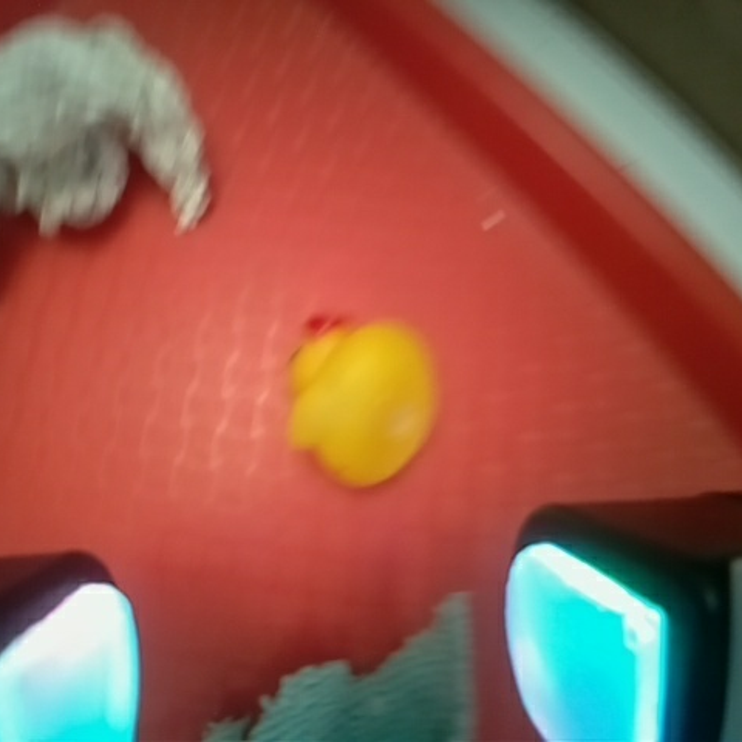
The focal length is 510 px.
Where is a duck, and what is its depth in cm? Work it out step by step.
Pixel: (365, 402)
Endpoints: (361, 487), (365, 325)
Span in the image = √((365 − 361)² + (487 − 325)²) = 162 px
Real span ≈ 3.2 cm
Distance from the camera = focal length × real span ÷ span in the image = 510 × 3.2 ÷ 162 = 10.1 cm
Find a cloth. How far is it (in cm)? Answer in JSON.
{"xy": [365, 687], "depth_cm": 10.2}
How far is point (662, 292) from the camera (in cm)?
11.4
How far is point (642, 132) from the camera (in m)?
0.14
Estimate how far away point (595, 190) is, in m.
0.11
